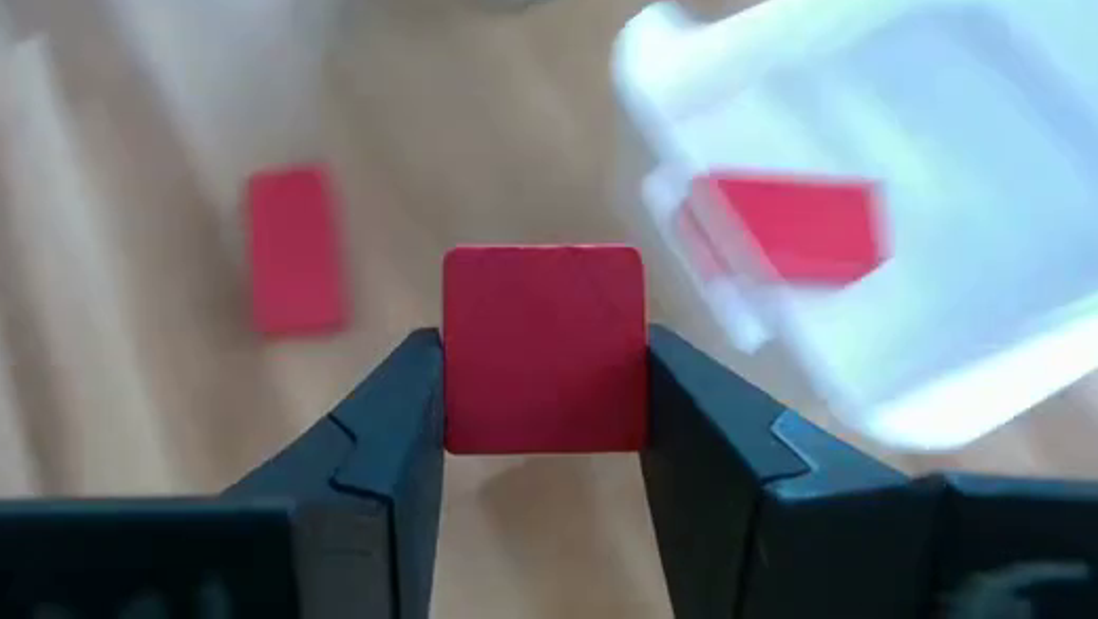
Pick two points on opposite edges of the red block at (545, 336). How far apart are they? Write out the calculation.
Real size ≈ 3.0 cm
Edge pixels: (544, 247), (547, 454)
Size in pixels = √((547 - 544)² + (454 - 247)²) = 207 px
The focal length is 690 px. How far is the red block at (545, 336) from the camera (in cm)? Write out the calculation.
Depth = focal length × real size / size in pixels = 690 × 3.0 / 207 = 10.0 cm
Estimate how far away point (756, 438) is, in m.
0.070
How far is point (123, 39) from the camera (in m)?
0.298
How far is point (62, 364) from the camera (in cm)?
24.5
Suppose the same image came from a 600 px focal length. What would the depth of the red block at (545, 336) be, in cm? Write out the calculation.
Depth = focal length × real size / size in pixels = 600 × 3.0 / 207 = 8.7 cm
